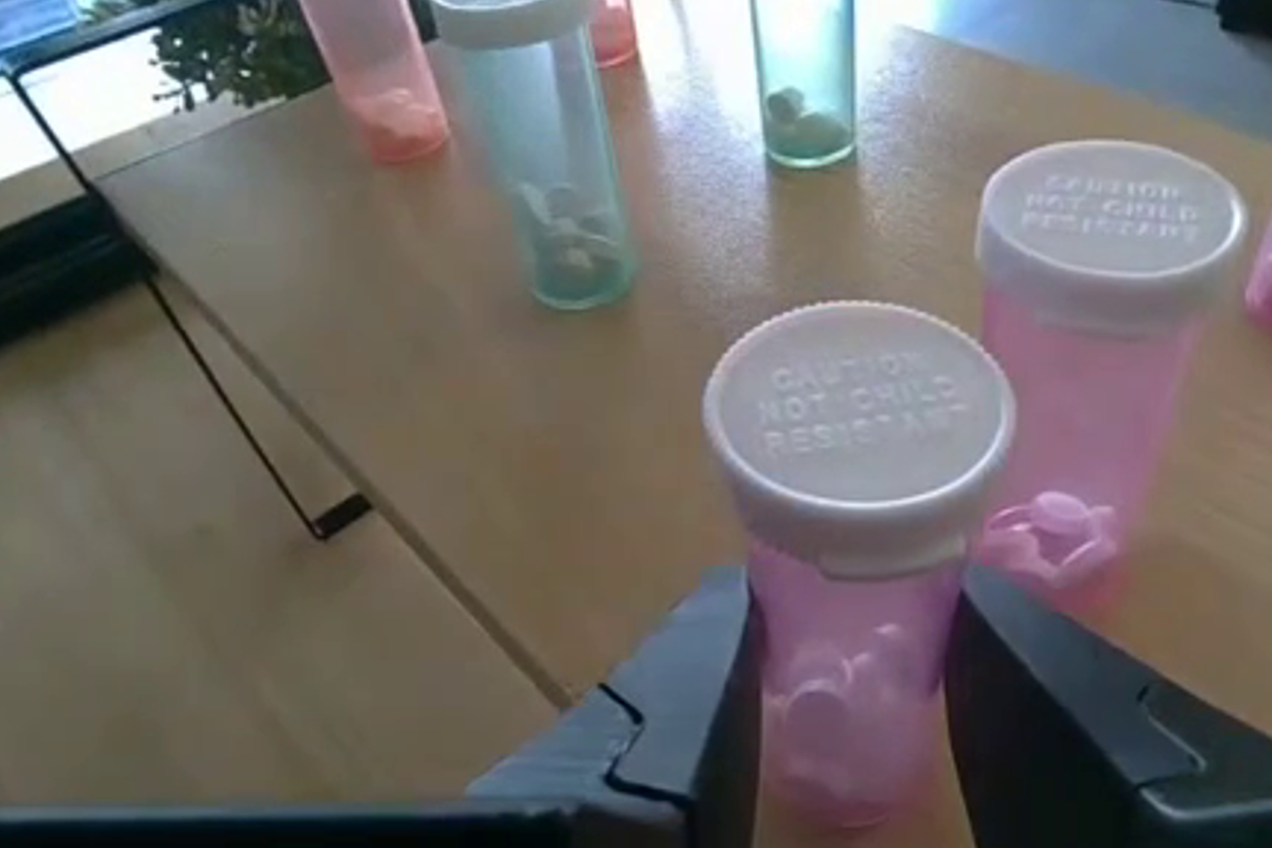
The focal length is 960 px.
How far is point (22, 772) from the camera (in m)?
0.29
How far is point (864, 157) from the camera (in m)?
0.23
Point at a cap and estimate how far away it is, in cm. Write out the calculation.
Location: (855, 401)
Edges: (708, 383), (987, 485)
Apparent size = sqrt((987 - 708)**2 + (485 - 383)**2) = 297 px
True size ~ 2.5 cm
Depth = focal length * true size / apparent size = 960 * 2.5 / 297 = 8.1 cm
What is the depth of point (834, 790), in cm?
11.0
